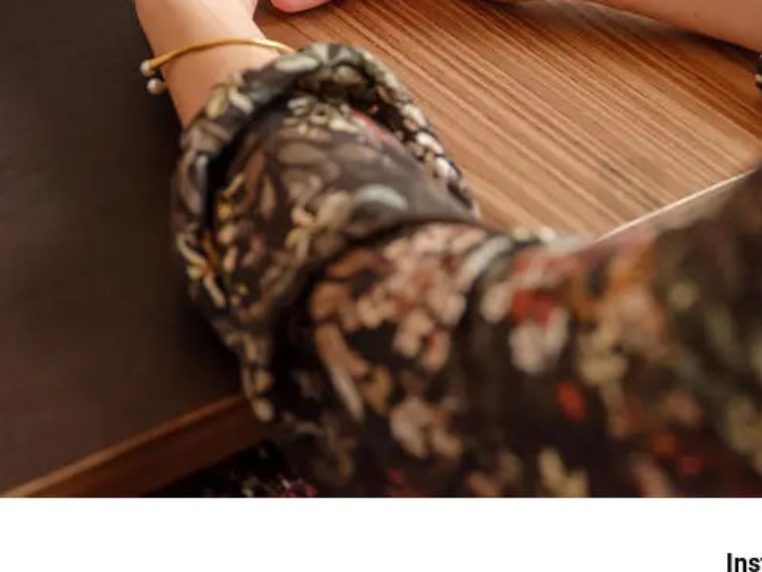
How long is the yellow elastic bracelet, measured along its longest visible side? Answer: 5.7 cm
